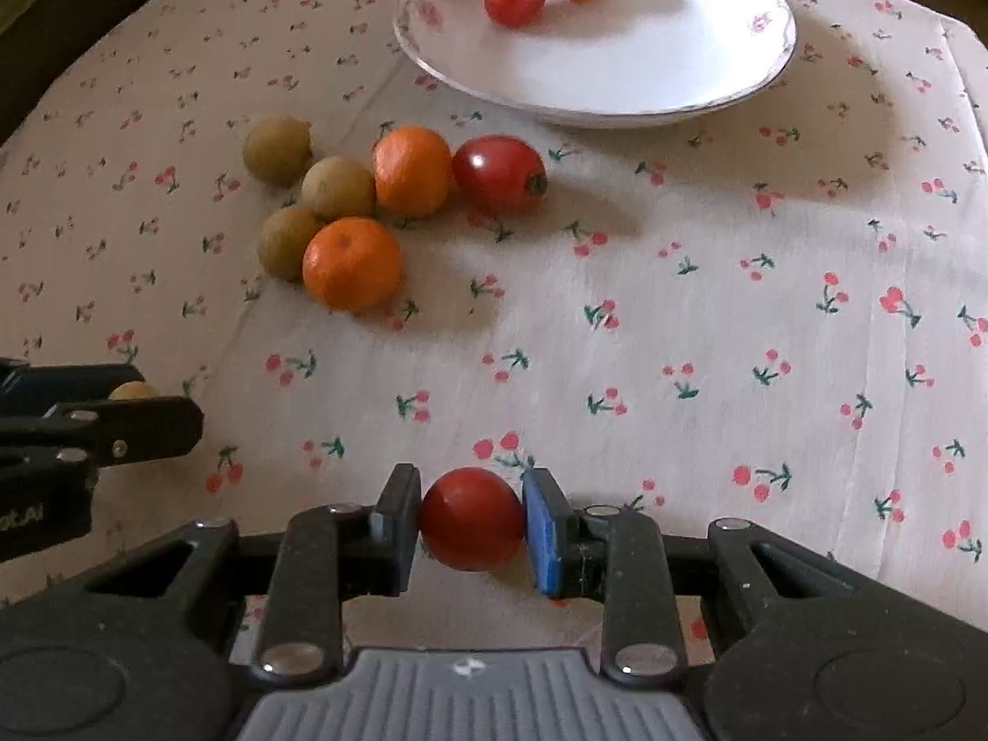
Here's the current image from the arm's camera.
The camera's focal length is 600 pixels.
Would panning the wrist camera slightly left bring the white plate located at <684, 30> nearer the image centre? No
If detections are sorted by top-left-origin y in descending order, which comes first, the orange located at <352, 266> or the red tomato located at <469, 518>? The red tomato
